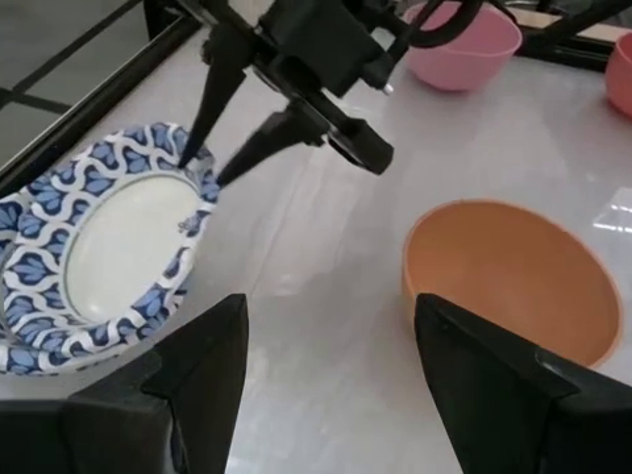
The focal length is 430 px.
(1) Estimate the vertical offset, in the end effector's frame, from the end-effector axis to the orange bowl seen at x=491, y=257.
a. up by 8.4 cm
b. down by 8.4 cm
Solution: b.
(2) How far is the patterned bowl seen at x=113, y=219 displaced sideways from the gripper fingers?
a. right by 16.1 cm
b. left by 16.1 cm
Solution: b.
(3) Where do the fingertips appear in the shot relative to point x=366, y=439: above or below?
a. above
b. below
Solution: a.
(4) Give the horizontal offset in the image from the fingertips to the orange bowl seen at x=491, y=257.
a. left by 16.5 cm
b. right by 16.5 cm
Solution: b.
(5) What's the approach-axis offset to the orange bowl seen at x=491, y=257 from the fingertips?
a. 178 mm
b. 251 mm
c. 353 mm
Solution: b.
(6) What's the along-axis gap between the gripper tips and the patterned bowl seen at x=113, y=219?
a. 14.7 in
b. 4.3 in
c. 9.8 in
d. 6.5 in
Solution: c.
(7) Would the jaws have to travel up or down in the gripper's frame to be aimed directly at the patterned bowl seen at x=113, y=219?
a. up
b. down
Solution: b.
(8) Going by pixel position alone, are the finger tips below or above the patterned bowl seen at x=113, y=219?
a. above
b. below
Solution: b.
